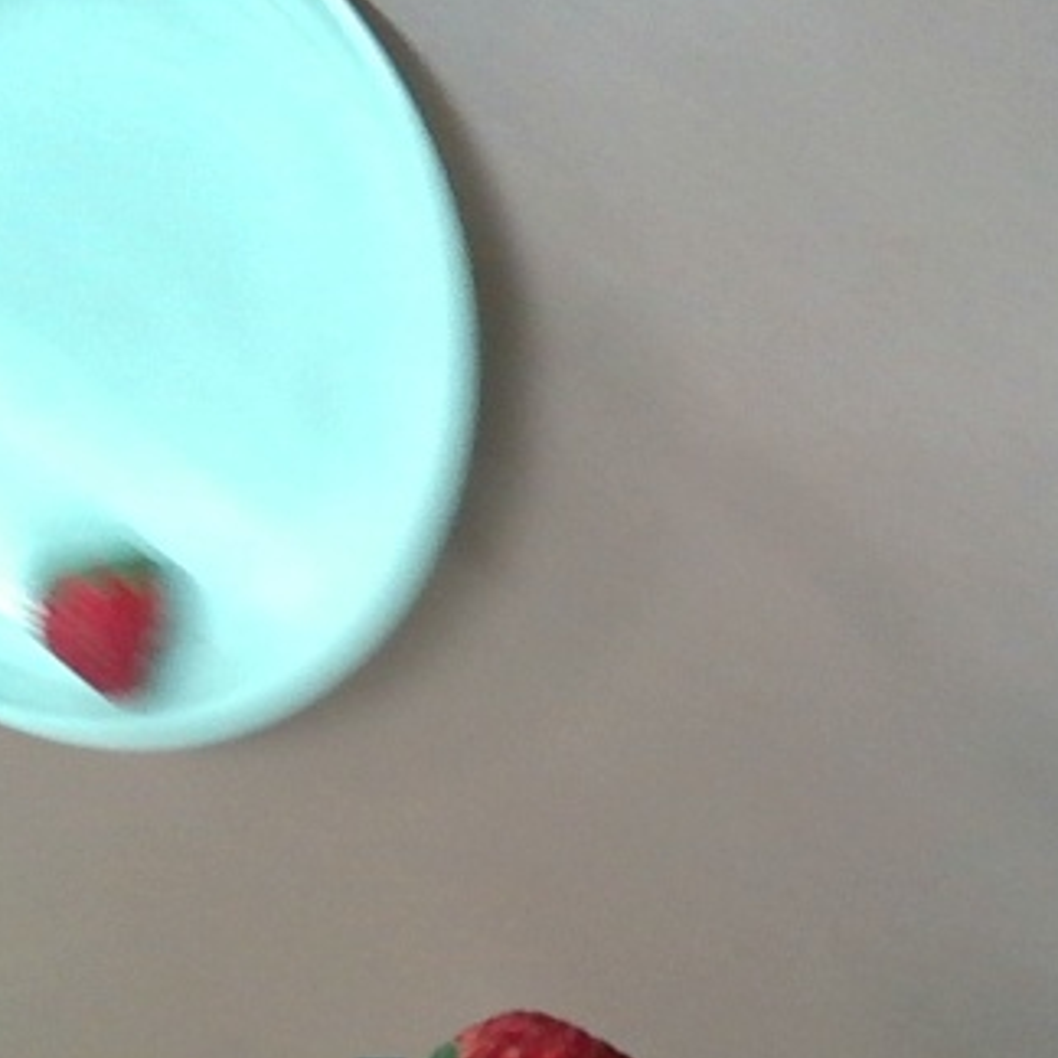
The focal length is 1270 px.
- Would a gripper nudging the red strawberry @ (99, 618) straight to the image's vertical midline push it right or left?
Options: left | right
- right
- Rotate the picture 90 degrees anticlockwise: which edge, bottom or top, is the plate @ (50, 253) now closer to?
Options: top | bottom
- bottom
